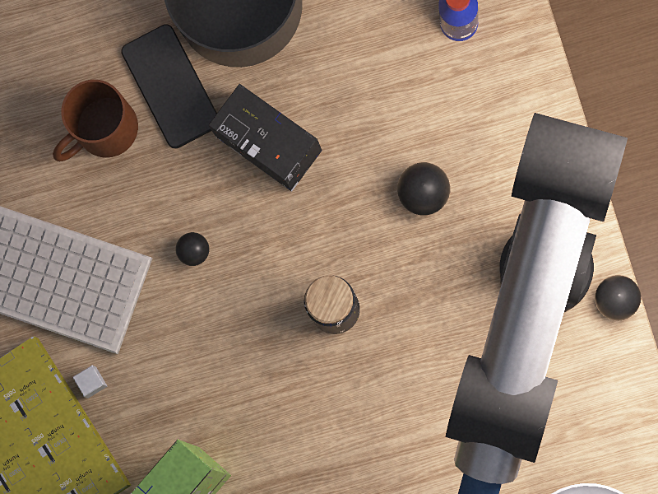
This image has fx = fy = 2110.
dist the box at (265,137) to the phone at (169,86)? Spell it out.

seventeen centimetres

distance from camera to the cube at (90,381)? Spell it out.

two hundred sixty-five centimetres

In this picture, how far from the camera is the ball at (423,188)? Spell it out.

two hundred sixty-two centimetres

